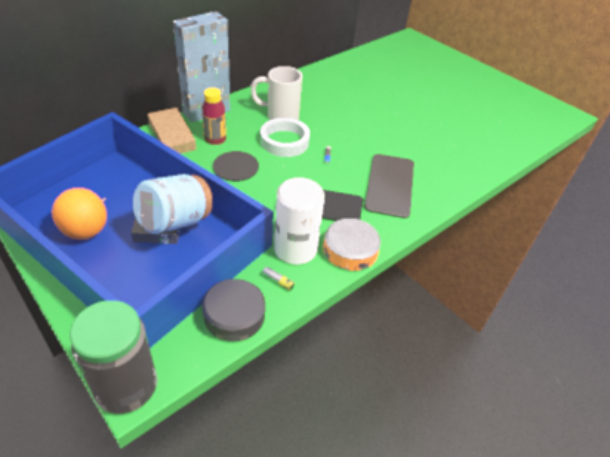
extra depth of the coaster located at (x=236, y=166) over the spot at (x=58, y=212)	20.2 cm
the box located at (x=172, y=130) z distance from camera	95.3 cm
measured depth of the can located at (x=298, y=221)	70.4 cm
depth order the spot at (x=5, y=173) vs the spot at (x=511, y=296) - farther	the spot at (x=511, y=296)
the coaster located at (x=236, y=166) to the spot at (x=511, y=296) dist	129.9 cm
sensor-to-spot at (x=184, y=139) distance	93.6 cm
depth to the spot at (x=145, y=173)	89.1 cm
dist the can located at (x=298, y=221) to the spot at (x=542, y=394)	124.7 cm
